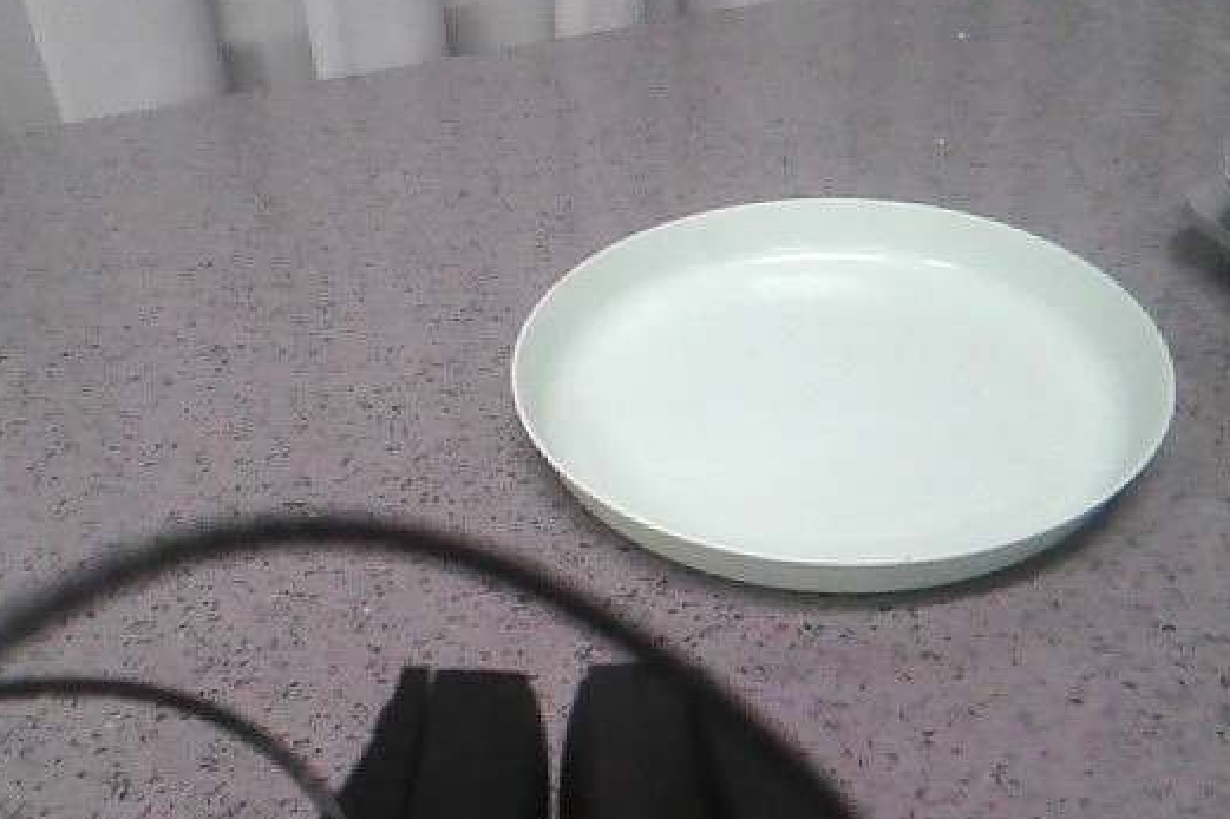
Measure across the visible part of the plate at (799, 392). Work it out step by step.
Actual size ≈ 17.7 cm
Opposite edges: (515, 395), (1172, 395)
Size in the image = 1172 - 515 = 657 px
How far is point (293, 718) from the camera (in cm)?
27.6
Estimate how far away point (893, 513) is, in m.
0.308
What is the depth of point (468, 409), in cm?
36.6
